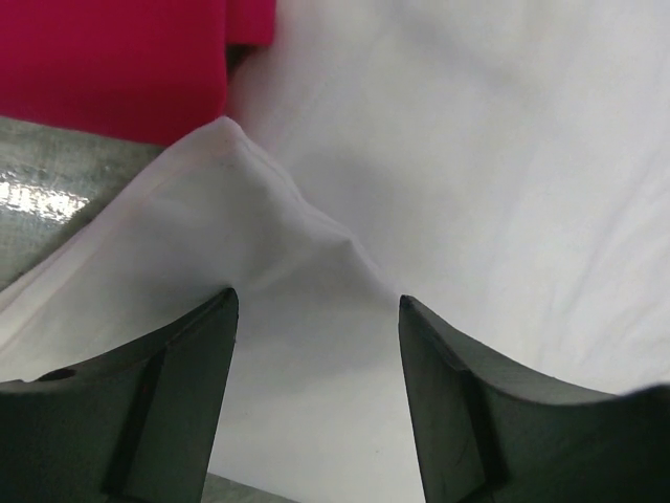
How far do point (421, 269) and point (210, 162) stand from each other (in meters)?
0.101

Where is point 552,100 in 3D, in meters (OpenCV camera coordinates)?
(0.090, -0.064, 0.167)

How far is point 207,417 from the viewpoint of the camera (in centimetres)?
11.6

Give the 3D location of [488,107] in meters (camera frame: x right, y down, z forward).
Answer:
(0.060, -0.057, 0.159)

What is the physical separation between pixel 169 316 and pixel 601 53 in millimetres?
200

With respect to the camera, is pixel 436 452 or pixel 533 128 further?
pixel 533 128

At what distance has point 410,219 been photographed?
0.168m

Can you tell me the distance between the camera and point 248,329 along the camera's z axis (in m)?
0.164

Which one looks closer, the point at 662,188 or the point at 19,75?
the point at 19,75

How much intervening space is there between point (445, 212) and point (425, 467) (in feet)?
0.333

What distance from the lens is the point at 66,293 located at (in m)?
0.131

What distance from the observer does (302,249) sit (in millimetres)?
153

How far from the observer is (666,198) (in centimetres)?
22.1

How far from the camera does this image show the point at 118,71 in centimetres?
9.0

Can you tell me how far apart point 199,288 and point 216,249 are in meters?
0.016

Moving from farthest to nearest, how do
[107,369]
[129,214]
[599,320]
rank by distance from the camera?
[599,320] → [129,214] → [107,369]

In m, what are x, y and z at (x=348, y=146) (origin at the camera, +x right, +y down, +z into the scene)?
(0.005, -0.038, 0.146)

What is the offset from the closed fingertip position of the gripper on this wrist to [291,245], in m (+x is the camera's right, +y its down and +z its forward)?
(-0.009, -0.021, 0.001)

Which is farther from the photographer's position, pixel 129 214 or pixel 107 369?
pixel 129 214

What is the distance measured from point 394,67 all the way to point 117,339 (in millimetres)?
135

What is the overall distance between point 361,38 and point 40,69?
9.0 centimetres

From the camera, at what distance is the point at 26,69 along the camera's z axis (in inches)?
3.35

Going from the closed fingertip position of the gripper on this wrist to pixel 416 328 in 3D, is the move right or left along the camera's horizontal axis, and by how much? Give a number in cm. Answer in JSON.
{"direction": "right", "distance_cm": 3.0}

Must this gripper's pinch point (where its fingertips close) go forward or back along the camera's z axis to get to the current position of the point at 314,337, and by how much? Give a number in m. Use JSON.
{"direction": "forward", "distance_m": 0.028}

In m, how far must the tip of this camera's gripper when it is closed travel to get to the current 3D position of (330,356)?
0.046

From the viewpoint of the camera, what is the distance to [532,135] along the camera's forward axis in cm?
17.2

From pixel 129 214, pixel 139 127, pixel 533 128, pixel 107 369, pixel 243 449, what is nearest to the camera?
pixel 107 369
